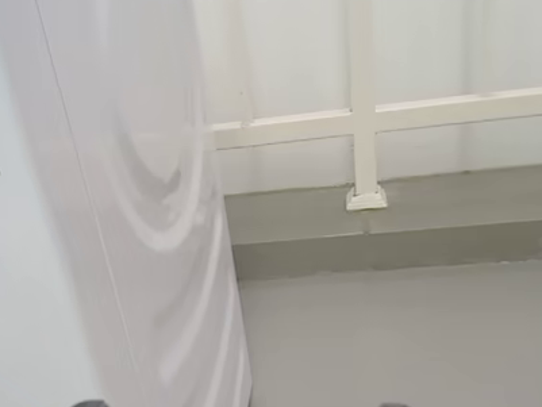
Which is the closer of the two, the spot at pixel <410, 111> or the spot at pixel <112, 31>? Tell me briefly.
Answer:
The spot at pixel <112, 31> is closest.
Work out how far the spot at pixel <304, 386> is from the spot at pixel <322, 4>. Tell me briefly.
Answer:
They're about 0.68 metres apart.
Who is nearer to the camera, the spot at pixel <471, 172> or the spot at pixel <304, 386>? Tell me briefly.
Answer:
Closer: the spot at pixel <304, 386>
